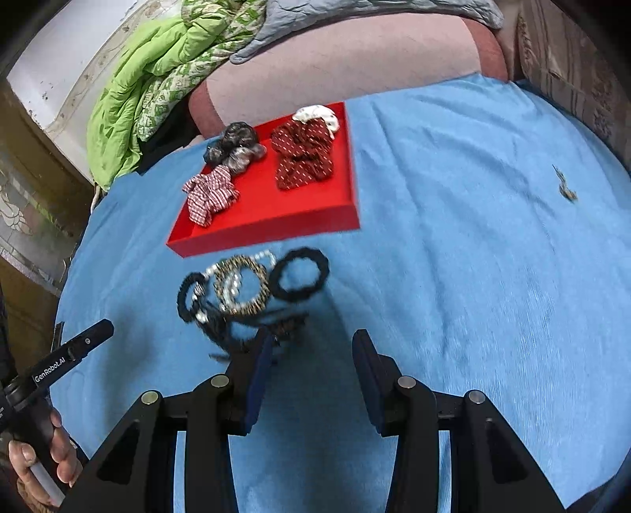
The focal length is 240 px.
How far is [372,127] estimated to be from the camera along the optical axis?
304 mm

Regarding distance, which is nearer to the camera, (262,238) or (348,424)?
(348,424)

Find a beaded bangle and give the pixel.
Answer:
(242, 284)

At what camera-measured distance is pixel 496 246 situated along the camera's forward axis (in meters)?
0.165

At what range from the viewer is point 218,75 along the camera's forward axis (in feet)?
1.298

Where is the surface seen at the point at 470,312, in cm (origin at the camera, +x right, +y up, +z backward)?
(11.9, -3.0, -15.2)

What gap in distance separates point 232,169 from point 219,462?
1.174 ft

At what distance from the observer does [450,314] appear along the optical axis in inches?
6.20

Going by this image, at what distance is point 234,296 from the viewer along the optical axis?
23.0 cm

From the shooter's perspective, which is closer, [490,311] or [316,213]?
[490,311]

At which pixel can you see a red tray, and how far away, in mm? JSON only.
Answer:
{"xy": [275, 220], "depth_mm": 224}

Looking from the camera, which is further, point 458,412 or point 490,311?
point 490,311

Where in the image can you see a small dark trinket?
(566,189)

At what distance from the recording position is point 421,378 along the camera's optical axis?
142mm

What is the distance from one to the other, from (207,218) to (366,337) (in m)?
0.270

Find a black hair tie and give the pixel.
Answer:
(299, 274)

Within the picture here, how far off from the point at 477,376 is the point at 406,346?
0.195 ft

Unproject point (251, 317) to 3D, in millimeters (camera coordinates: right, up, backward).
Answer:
(-54, -41, -211)

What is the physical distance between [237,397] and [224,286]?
16.5 centimetres

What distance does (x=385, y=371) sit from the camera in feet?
0.273

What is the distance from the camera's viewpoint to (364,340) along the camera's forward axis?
103 mm
